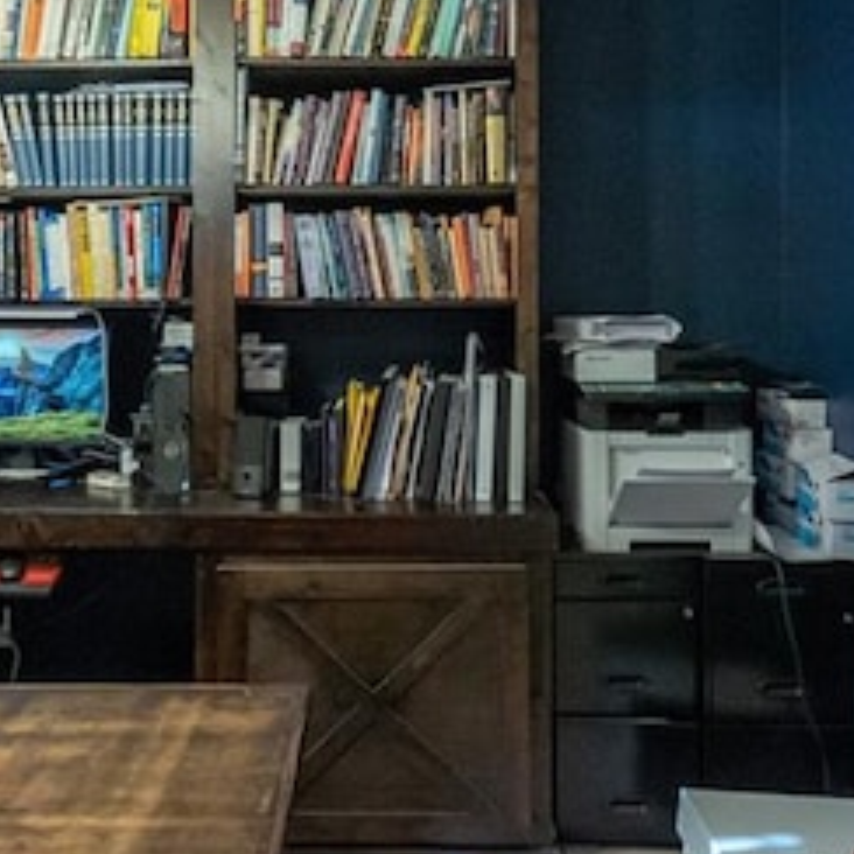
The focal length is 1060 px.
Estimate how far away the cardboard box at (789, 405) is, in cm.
267.2
